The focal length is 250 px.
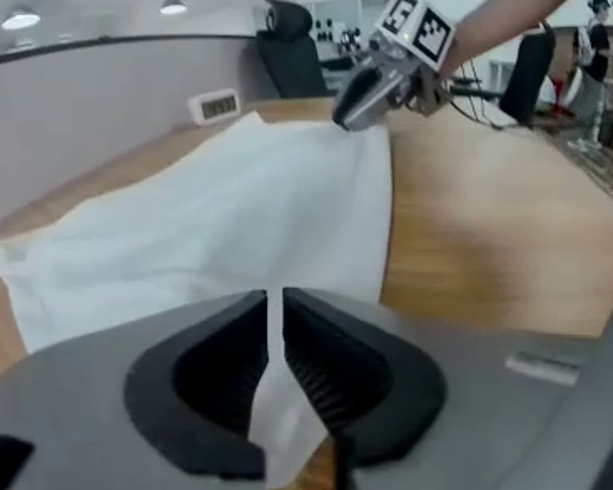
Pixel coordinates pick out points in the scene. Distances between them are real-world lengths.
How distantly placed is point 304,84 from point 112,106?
812 millimetres

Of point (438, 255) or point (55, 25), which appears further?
point (55, 25)

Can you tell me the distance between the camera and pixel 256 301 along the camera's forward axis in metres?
0.10

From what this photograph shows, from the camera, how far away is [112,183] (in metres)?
0.32

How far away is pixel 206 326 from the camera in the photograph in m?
0.08

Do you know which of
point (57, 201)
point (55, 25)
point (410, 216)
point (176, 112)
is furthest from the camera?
point (55, 25)

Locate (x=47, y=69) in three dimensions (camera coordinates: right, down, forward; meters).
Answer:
(-0.433, -0.261, 0.219)

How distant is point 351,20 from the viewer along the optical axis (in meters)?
4.44

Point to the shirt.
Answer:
(211, 223)

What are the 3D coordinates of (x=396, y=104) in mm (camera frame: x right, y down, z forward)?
(125, -176, 292)

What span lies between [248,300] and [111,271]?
0.14 metres

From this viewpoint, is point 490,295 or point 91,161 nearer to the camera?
point 490,295

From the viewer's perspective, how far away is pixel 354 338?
7.9 centimetres

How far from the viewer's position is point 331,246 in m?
0.20

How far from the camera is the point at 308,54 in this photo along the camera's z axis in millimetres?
955

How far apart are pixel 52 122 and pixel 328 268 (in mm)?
497

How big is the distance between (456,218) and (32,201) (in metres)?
0.59

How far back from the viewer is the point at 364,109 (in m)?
0.29
